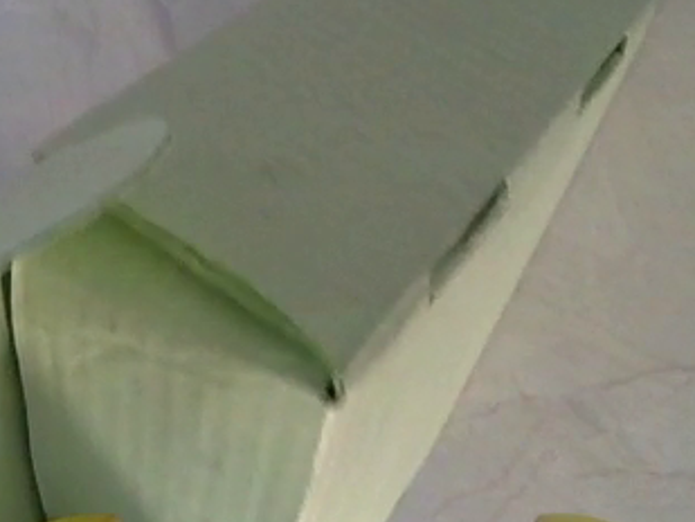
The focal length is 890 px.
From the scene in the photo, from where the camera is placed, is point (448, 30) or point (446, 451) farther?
point (446, 451)

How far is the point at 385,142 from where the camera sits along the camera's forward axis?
0.353ft

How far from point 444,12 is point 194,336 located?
0.206 feet

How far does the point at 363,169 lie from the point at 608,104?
7.7 centimetres

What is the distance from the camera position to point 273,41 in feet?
0.380

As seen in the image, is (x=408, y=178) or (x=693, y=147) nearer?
(x=408, y=178)

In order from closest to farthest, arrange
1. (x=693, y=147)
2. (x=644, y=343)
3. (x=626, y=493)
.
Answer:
(x=693, y=147), (x=644, y=343), (x=626, y=493)

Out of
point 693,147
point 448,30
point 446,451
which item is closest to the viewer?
point 448,30

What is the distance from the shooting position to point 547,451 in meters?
0.223

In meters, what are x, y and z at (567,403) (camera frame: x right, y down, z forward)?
(0.051, 0.033, 0.211)

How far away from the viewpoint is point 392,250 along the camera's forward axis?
98 millimetres

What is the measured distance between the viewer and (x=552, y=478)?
229 mm

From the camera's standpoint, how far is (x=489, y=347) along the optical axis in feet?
0.712

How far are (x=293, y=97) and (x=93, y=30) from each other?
160 mm

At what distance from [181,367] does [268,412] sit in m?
0.011

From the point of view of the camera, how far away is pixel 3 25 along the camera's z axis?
277 mm

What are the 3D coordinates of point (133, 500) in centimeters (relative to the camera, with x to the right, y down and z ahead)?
(-2.9, 3.2, 11.9)

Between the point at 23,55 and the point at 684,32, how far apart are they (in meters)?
0.210

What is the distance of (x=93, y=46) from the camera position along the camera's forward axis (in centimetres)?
25.2

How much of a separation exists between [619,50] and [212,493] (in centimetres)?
9.2

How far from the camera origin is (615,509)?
0.220 m

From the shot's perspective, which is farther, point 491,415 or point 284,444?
point 491,415

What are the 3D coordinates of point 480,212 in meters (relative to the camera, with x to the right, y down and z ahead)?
(0.016, -0.006, 0.105)
